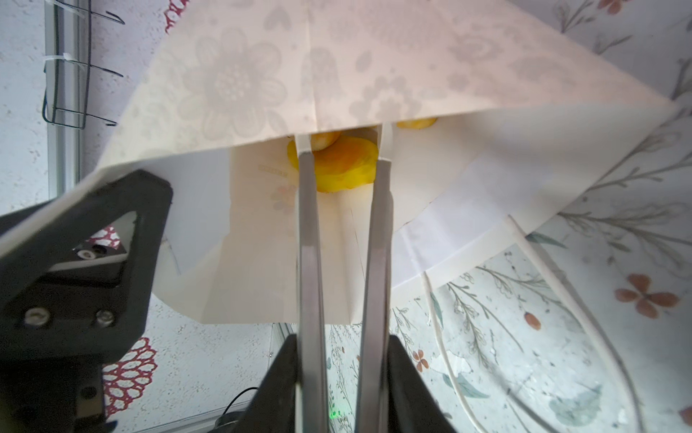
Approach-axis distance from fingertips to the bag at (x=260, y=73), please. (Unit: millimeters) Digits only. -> 21
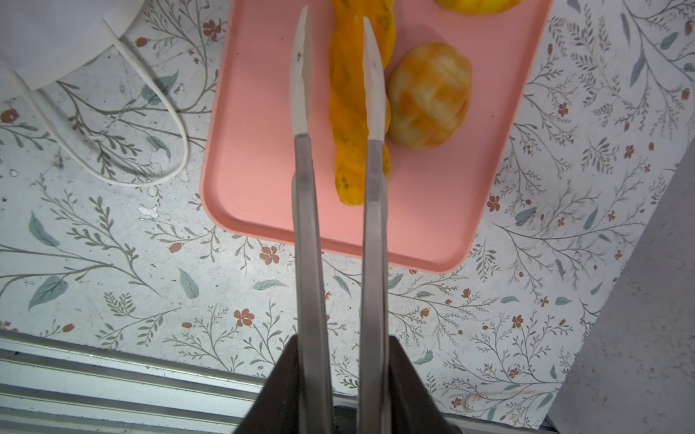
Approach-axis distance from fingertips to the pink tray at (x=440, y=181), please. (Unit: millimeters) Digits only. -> 176
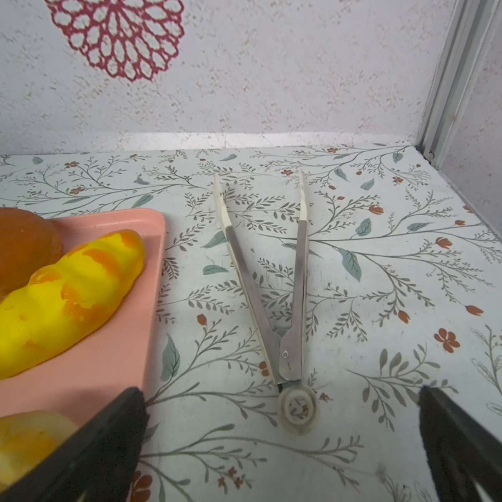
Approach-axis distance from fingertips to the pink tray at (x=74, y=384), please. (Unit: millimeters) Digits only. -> 60
